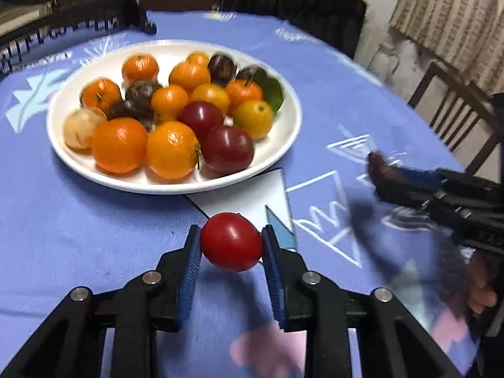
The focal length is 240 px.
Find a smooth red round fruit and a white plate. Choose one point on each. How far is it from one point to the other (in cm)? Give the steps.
Smooth red round fruit: pixel (230, 241), depth ≈ 10.7 cm
White plate: pixel (169, 53), depth ≈ 30.0 cm
Offset in the image plane ≈ 21.4 cm
Depth offset = 30.0 − 10.7 = 19.3 cm
Straight-line distance = √(offset in the image plane² + depth offset²) = √(21.4² + 19.3²) = 28.8 cm
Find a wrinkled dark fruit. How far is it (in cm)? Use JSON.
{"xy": [221, 68], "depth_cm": 26.1}
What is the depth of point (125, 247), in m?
0.147
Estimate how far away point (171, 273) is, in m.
0.083
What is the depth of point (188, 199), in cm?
18.4
